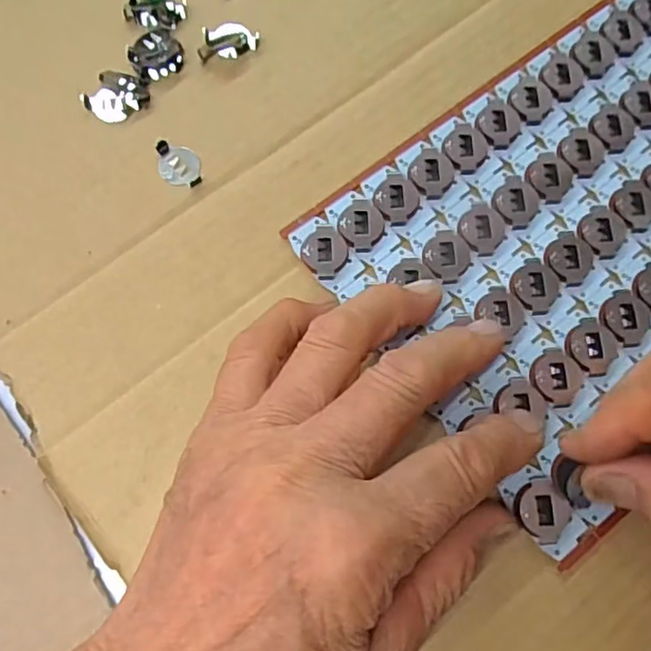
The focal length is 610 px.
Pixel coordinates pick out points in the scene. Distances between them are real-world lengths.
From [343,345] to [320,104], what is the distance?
0.124 metres

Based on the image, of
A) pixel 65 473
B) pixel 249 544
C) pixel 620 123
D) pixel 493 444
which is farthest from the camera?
pixel 620 123

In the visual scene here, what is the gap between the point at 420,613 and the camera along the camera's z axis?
173mm

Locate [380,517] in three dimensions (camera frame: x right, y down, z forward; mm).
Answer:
(13, 47, 146)

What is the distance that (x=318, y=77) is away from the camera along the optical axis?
258 millimetres

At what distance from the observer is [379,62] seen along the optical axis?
259 mm

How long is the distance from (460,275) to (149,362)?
4.75 inches

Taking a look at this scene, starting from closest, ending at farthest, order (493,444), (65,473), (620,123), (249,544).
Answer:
(249,544), (493,444), (65,473), (620,123)

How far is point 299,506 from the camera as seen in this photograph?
146mm

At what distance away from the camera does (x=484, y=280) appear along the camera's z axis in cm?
23.1

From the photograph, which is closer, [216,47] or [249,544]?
[249,544]

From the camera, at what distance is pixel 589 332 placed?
22.2 centimetres

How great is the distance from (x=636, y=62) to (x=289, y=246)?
6.61 inches

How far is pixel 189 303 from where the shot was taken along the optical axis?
22.8cm

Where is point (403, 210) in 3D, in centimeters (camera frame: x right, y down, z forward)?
(3.0, -4.4, 23.4)

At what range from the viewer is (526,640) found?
7.81 inches

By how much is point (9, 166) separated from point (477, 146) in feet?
0.614

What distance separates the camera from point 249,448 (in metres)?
0.165

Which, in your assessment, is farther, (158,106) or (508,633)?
(158,106)

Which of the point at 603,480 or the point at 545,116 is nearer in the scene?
the point at 603,480

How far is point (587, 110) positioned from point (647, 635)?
198 mm

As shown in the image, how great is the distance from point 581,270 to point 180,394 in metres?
0.157

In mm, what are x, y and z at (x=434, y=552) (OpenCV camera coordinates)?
(32, 68, 180)
